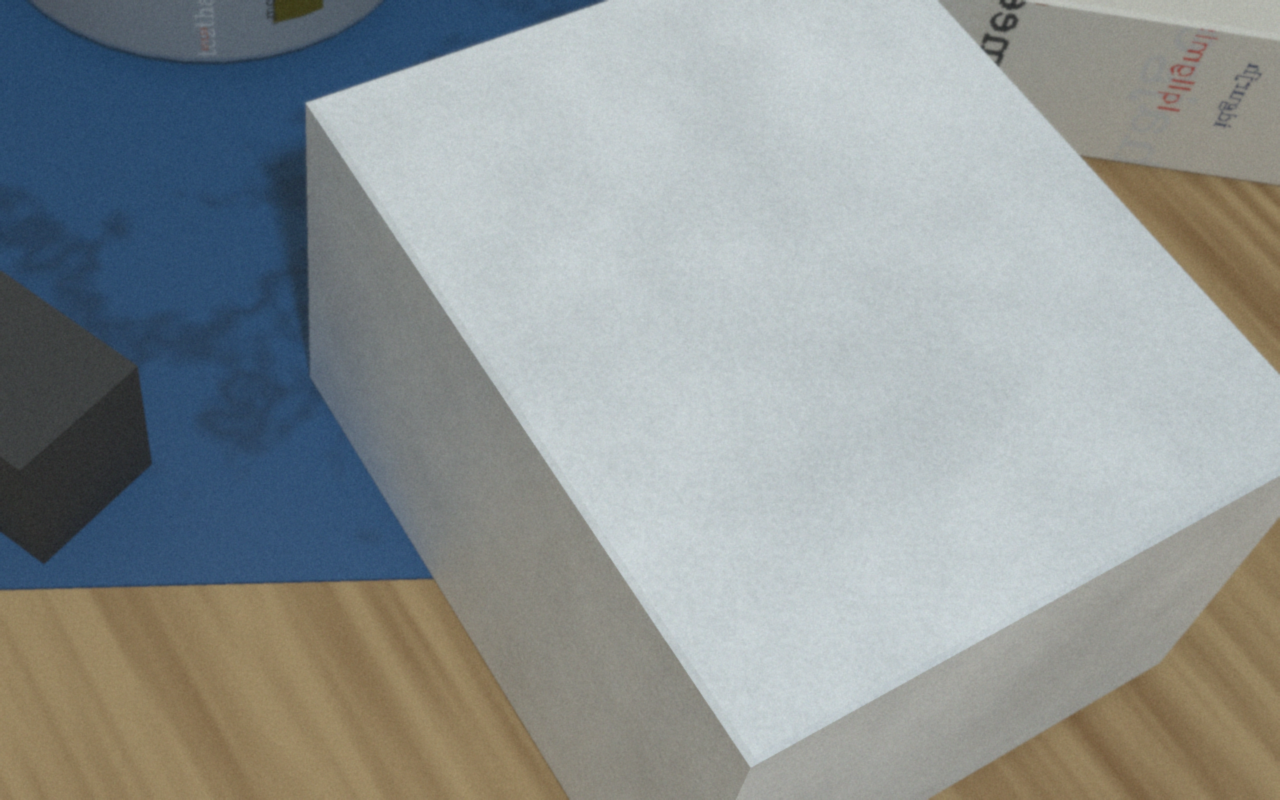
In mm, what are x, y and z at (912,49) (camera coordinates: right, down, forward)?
(41, -53, 281)

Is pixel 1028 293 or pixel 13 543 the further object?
pixel 13 543

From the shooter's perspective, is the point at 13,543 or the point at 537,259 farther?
the point at 13,543

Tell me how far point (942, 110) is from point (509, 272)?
2.88 inches

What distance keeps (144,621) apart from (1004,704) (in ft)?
0.430

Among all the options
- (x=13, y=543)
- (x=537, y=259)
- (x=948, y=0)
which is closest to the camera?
(x=537, y=259)

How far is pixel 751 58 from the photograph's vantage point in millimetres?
276

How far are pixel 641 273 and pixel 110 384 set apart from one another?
0.279 feet

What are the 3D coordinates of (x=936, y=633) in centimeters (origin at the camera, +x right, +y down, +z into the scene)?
(3.6, 2.8, 22.4)

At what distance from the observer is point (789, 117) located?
0.270 metres

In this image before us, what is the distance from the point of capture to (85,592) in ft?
0.946

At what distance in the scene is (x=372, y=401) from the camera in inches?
11.33

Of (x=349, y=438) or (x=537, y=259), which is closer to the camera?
(x=537, y=259)

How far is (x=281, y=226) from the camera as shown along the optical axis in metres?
0.333

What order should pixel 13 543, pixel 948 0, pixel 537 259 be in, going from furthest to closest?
pixel 948 0 > pixel 13 543 > pixel 537 259

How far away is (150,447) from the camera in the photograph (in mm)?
304

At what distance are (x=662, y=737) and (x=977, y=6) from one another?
167 mm

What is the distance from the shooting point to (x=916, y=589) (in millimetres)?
228

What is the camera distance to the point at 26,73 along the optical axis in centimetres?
34.5

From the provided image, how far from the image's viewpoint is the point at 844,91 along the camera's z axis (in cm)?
27.4

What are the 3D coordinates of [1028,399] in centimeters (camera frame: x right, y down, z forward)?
(5.2, 0.0, 24.7)

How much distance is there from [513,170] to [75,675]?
103mm

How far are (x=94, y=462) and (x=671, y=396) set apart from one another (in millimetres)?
99
